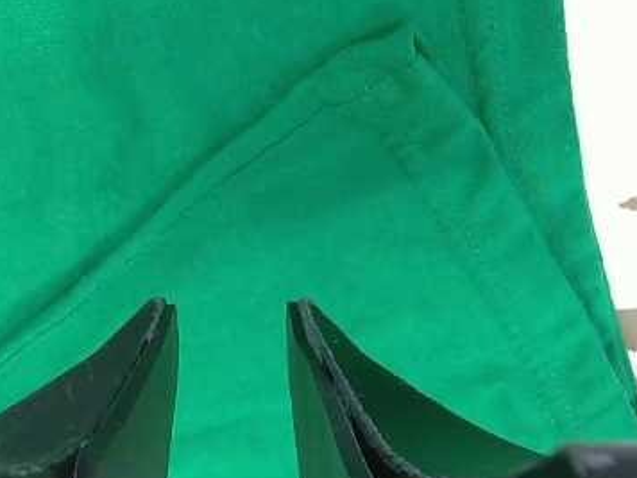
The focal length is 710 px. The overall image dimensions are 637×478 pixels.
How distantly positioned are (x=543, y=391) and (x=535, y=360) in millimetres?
12

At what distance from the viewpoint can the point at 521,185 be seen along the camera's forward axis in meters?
0.175

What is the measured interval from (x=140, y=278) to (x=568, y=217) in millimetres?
111

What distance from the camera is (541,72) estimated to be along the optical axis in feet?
0.522

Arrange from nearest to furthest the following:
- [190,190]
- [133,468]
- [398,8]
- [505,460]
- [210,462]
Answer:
[505,460]
[133,468]
[398,8]
[190,190]
[210,462]

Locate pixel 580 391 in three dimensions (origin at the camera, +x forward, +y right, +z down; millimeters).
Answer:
(205, 72, 42)

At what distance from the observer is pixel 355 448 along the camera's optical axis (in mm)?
75

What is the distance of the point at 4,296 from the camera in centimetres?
19.1

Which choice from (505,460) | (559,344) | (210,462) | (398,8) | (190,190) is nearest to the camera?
(505,460)

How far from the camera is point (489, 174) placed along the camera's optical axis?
16.9 centimetres

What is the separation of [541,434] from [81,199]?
0.151 metres

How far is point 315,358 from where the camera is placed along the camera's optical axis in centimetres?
10.9

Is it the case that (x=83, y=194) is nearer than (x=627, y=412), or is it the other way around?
(x=83, y=194)

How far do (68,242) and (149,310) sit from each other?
0.063 m

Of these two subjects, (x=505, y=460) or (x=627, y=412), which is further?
(x=627, y=412)

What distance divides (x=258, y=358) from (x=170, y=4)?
0.104 meters

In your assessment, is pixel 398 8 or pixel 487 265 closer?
pixel 398 8

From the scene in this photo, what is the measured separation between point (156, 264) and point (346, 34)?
0.255ft

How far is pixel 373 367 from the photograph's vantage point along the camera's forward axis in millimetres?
105

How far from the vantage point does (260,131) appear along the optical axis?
6.43 inches

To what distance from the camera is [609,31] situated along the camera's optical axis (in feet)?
0.514

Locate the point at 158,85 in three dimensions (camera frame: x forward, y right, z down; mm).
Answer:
(159, -37, -35)

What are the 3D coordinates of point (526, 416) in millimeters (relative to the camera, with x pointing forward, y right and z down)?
(217, 61, 52)
